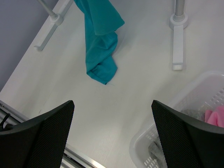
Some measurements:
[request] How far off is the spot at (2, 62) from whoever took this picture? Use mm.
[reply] ~650 millimetres
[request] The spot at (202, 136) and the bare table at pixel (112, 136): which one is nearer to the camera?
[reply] The spot at (202, 136)
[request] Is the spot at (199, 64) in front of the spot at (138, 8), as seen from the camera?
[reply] Yes
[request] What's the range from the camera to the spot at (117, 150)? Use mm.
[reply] ~387 millimetres
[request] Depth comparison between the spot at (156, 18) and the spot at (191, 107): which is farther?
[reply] The spot at (156, 18)
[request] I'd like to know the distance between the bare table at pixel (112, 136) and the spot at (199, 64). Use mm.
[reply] ~335 millimetres
